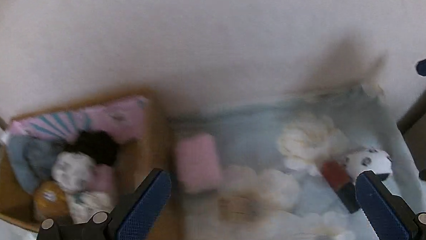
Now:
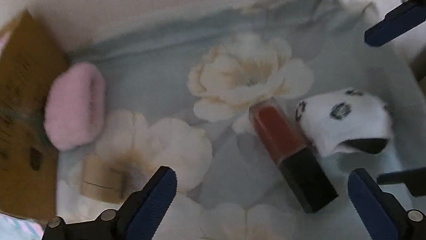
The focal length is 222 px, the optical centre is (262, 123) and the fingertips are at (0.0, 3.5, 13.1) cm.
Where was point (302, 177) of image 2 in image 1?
[351, 195]
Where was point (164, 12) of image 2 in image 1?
[254, 99]
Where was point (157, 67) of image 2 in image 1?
[252, 136]
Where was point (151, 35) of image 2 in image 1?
[242, 113]
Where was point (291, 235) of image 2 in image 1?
[345, 225]
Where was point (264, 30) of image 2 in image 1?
[317, 110]
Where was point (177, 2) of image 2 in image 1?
[264, 93]
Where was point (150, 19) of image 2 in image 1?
[242, 103]
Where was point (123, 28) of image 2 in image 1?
[220, 108]
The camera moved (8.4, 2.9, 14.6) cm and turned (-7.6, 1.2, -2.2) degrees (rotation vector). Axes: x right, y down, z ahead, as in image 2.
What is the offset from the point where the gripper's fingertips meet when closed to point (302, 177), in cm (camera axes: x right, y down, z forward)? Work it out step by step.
Match in image 1: (351, 195)
Lens distortion: too large to triangulate
Depth ≈ 14.4 cm
Right of the camera = (x − centre x) × depth / focal length = (302 − 262) × 14.4 / 222 = 2.6 cm
Down from the camera = (y − centre y) × depth / focal length = (177 − 123) × 14.4 / 222 = 3.5 cm
Offset = (right, down, depth) − fingertips = (2.6, 3.5, 14.4) − (0.0, 3.5, 13.1) = (2.6, 0.0, 1.3) cm
If I closed now, would that point be between the fingertips? maybe
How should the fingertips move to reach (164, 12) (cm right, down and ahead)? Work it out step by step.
Match in image 1: (254, 99)
Lens distortion: too large to triangulate
Depth ≈ 18.9 cm
Right of the camera ≈ -10.0 cm
Down from the camera ≈ -11.3 cm
Offset = (right, down, depth) − fingertips = (-10.0, -11.3, 18.9) − (0.0, 3.5, 13.1) = (-10.0, -14.8, 5.8) cm
If I closed now, would that point be between the fingertips? no
